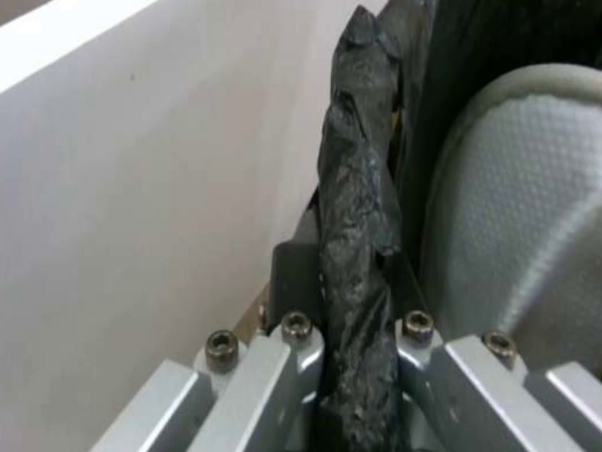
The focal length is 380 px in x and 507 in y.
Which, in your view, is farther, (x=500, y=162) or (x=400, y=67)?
(x=500, y=162)

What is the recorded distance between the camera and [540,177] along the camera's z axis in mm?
142

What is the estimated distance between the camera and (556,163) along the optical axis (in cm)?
13.8

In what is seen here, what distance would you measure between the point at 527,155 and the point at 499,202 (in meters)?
0.017

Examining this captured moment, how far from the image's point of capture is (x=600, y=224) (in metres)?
0.130

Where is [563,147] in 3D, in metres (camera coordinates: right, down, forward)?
(0.095, -0.021, 0.137)

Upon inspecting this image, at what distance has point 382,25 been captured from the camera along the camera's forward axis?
12.9 centimetres

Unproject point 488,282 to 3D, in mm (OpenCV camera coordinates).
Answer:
(80, 18, 161)

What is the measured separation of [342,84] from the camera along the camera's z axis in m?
0.119

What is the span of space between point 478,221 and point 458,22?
0.203 feet

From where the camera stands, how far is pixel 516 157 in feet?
0.487

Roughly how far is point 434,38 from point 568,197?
0.064 metres

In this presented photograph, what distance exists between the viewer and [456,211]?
0.173 metres

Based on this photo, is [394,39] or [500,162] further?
[500,162]

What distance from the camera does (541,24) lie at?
0.511ft

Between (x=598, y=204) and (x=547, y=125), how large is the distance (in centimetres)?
2.8

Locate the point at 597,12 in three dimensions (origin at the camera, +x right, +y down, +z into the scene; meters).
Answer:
(0.115, -0.062, 0.147)

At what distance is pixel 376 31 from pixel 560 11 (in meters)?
0.083

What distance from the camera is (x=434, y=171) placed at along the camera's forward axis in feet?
0.605

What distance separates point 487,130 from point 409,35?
54 millimetres
